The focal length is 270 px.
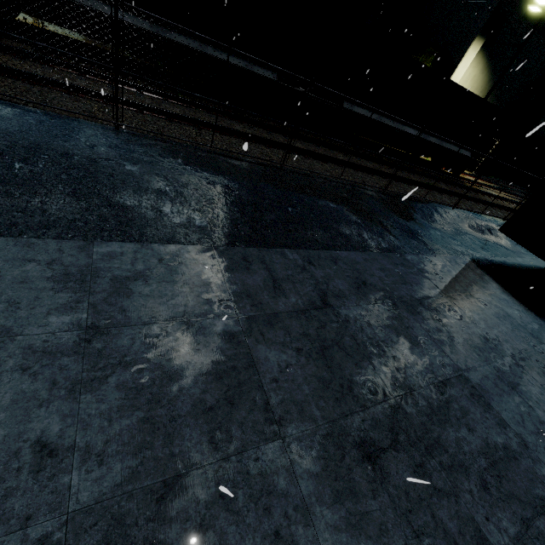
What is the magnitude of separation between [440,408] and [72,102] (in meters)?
8.73

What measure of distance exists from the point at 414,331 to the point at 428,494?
2.02 metres

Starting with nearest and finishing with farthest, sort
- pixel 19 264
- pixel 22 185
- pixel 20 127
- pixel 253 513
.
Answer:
1. pixel 253 513
2. pixel 19 264
3. pixel 22 185
4. pixel 20 127

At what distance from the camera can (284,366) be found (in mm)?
2691

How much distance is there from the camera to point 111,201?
4.40 m

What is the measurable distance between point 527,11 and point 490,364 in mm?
30414

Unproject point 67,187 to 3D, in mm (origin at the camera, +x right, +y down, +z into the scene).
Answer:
(-3168, -1311, 4215)

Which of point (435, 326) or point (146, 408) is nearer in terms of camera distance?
point (146, 408)

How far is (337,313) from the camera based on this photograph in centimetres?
358

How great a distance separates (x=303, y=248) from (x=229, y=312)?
9.53ft

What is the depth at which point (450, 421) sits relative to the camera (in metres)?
2.87

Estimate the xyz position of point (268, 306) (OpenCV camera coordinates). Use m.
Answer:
(-0.05, 0.40, 3.26)

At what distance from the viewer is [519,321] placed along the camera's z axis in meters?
5.19

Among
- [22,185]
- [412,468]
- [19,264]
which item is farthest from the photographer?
[22,185]

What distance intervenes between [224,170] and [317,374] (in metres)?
5.23

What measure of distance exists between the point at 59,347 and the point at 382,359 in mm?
3191

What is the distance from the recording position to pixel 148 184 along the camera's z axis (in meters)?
4.88

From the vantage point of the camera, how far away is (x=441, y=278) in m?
5.51

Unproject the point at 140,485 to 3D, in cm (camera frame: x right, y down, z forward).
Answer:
(-82, 132, 169)

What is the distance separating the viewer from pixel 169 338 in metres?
2.51

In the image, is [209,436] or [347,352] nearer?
[209,436]

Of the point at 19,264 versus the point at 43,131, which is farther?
the point at 43,131

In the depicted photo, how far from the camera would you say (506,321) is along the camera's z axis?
502 cm
